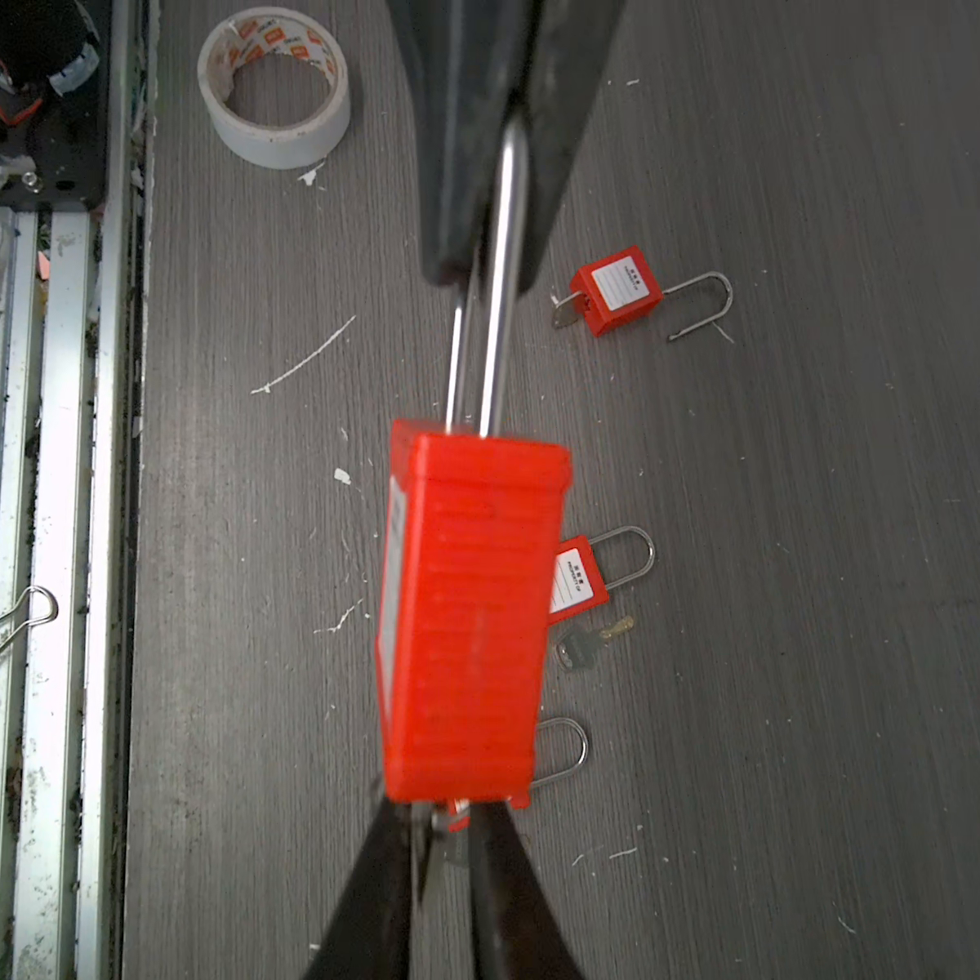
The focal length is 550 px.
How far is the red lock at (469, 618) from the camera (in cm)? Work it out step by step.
Physical size: about 4.3 cm
Opposite edges: (456, 799), (482, 439)
Size in the image = sqrt((482 - 456)^2 + (799 - 439)^2) = 361 px
Depth = focal length * physical size / size in the image = 550 * 4.3 / 361 = 6.6 cm
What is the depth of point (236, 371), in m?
0.337
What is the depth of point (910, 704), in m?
0.344
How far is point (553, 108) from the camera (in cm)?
6.7
